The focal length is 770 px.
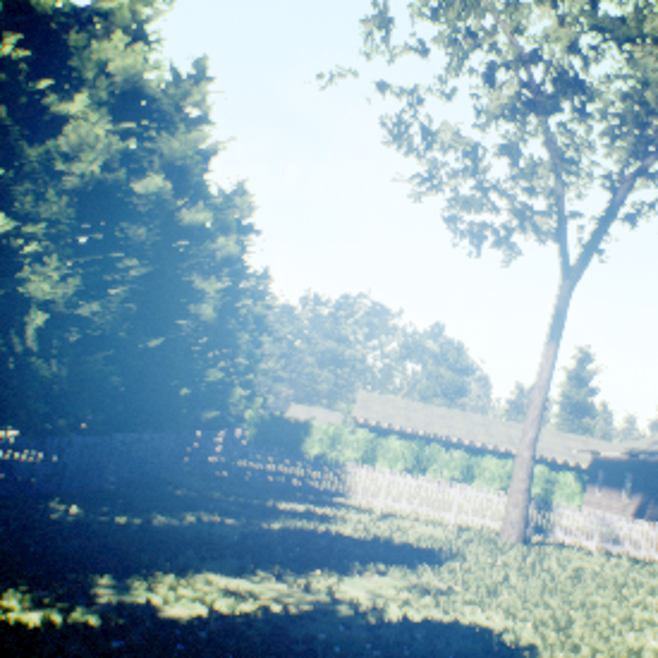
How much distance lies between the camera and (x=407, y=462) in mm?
50764

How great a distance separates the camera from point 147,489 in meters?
19.0

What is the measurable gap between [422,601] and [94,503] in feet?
21.9

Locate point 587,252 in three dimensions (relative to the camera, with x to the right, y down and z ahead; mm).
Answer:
(8721, -2584, 24484)

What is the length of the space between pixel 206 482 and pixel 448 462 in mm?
28998

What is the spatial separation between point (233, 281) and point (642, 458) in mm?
23656

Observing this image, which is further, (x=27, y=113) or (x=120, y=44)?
(x=120, y=44)

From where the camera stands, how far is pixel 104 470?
1781cm

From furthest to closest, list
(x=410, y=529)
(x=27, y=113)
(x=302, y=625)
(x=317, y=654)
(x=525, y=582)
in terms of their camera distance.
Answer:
(x=410, y=529) > (x=525, y=582) > (x=27, y=113) > (x=302, y=625) > (x=317, y=654)

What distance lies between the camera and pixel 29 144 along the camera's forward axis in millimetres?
14430

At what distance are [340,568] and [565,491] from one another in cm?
4072

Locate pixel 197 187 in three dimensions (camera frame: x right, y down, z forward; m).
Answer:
(-3.78, -4.33, 23.87)

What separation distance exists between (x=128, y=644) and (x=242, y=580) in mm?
3696

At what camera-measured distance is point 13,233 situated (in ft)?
44.3

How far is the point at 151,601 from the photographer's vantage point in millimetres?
8790

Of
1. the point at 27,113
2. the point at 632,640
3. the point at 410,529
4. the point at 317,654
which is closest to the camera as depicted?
the point at 317,654

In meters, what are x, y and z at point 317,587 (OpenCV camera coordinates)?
(-0.08, 3.66, 11.27)

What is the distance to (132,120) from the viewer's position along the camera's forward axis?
64.1 feet

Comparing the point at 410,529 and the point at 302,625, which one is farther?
the point at 410,529

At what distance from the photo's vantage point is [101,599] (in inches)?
342

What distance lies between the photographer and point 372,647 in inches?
330

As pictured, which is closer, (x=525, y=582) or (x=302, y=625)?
(x=302, y=625)

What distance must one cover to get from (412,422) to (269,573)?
144 ft
